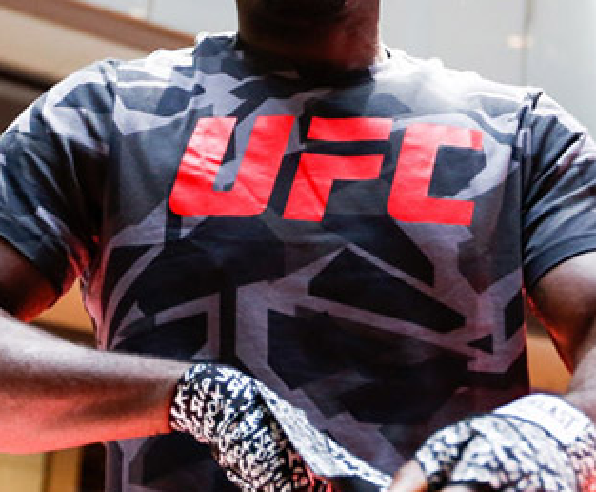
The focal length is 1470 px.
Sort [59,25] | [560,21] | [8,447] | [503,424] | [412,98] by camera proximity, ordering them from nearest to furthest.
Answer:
1. [503,424]
2. [8,447]
3. [412,98]
4. [59,25]
5. [560,21]

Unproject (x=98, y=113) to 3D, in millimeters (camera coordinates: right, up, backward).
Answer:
(-162, 107, -1191)

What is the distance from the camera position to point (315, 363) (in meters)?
1.06

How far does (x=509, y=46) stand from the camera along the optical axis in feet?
26.7

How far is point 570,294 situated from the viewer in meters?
1.07

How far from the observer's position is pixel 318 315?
107 centimetres

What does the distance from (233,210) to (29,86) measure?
6.80 m

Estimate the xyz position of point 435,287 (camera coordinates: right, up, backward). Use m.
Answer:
(0.10, -0.03, -1.09)

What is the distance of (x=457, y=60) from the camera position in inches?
311

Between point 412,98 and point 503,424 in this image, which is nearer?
point 503,424

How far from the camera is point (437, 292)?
1086mm

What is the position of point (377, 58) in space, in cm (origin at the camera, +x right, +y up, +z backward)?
(7, 16, -128)

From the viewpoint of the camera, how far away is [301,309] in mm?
1077

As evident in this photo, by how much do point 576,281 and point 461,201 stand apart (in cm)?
11

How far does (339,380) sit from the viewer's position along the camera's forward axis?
1057mm

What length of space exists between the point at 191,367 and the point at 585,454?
0.86 ft

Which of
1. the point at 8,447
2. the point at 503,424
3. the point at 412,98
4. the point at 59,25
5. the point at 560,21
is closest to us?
the point at 503,424

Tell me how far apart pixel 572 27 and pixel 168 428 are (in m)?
7.74

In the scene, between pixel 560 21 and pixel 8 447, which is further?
pixel 560 21

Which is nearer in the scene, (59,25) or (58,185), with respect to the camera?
(58,185)

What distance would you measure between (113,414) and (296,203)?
238 millimetres

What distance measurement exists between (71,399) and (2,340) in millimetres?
63

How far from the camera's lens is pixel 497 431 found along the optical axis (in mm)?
793
